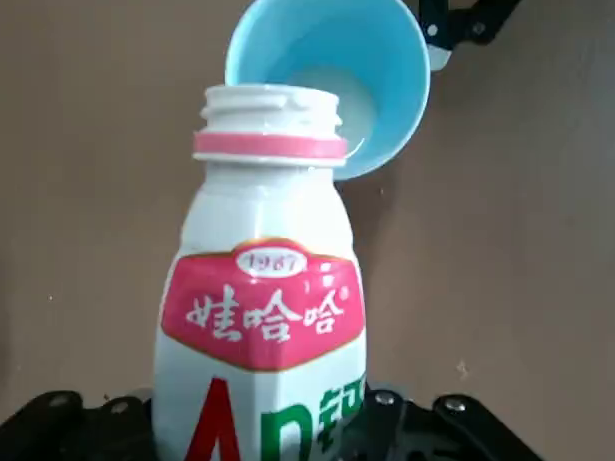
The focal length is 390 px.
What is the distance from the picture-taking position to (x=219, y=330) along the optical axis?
86mm

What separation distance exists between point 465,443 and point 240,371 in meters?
0.054

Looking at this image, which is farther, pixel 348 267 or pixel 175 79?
pixel 175 79

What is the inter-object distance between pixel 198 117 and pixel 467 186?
0.164m

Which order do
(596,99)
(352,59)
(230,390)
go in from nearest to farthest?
(230,390) < (352,59) < (596,99)

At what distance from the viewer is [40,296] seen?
240 millimetres

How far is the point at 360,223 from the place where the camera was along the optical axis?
23.2 centimetres

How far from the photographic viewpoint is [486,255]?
0.762 feet

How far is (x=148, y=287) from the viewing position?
0.238 meters

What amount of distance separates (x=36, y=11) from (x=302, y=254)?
0.249m

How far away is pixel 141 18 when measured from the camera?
0.226 meters

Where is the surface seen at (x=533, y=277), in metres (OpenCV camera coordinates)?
(0.136, 0.028, 0.233)

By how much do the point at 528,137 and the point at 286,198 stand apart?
198mm

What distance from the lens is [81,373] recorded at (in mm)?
243

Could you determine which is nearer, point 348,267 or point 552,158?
point 348,267

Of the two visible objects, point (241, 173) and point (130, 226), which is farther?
point (130, 226)

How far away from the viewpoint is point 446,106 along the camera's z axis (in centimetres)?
22.6

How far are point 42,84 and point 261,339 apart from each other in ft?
0.772

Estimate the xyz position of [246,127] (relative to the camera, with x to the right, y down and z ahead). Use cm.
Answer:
(-1.4, -2.3, 8.8)

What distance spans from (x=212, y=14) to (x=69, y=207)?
14.4cm

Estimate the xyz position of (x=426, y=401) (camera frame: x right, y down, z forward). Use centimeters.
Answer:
(7.4, 10.7, 24.0)

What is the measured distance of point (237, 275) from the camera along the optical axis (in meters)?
0.086

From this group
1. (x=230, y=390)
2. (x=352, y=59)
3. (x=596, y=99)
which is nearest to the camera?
(x=230, y=390)
